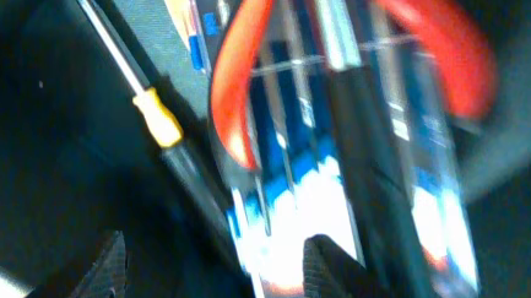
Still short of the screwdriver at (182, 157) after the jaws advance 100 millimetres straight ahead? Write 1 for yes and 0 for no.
0
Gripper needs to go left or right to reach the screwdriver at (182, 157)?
left
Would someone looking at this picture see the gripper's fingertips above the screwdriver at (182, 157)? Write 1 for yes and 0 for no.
0
